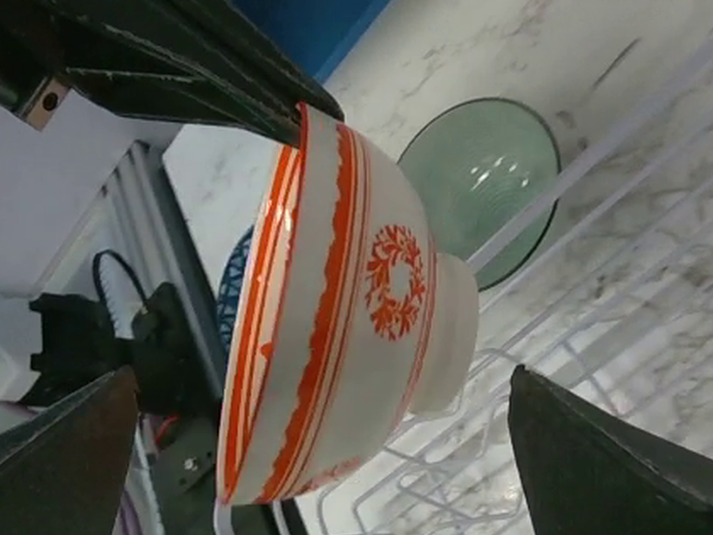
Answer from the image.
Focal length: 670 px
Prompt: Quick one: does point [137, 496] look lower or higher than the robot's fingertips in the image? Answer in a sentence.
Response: In the image, point [137, 496] appears lower than the robot's fingertips.

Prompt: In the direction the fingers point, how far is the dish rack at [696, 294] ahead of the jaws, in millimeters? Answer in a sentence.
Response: Moving straight along its axis, the tool tip reaches the level of the dish rack at [696, 294] after 130 mm.

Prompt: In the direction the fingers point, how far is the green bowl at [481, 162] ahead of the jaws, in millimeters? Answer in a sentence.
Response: Moving straight along its axis, the tool tip reaches the level of the green bowl at [481, 162] after 243 mm.

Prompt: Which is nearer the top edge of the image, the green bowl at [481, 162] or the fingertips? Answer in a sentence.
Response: The green bowl at [481, 162] is nearer the top of the image than the fingertips.

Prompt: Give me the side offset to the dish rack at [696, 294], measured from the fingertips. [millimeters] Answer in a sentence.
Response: In the left-right direction, the dish rack at [696, 294] is displaced from the claw by 185 mm to the right.

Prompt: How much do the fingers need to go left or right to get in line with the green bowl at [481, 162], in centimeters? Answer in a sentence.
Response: The off-center distance of the green bowl at [481, 162] from the gripper centerline is 9.6 cm to the right.

